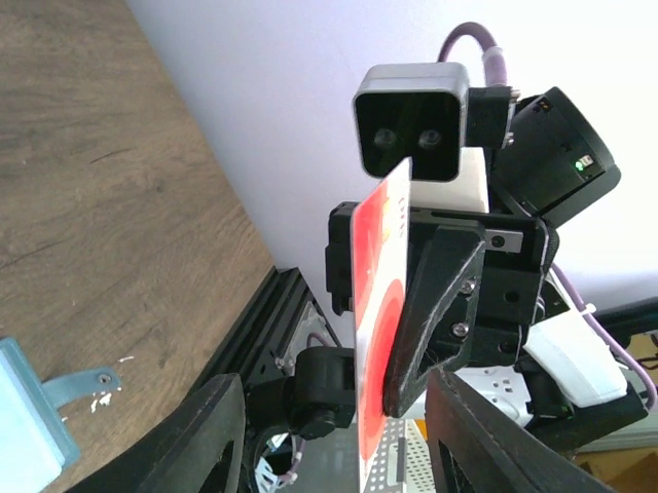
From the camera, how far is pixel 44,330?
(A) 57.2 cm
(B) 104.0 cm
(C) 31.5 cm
(C) 31.5 cm

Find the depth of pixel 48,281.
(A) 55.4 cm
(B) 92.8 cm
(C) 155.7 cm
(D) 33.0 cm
(D) 33.0 cm

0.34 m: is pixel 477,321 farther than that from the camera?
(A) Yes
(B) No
(B) No

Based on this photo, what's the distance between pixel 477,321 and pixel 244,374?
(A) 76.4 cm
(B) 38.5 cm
(B) 38.5 cm

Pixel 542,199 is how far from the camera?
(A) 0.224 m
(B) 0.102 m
(A) 0.224 m

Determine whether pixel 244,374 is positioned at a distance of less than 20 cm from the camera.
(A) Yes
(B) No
(B) No

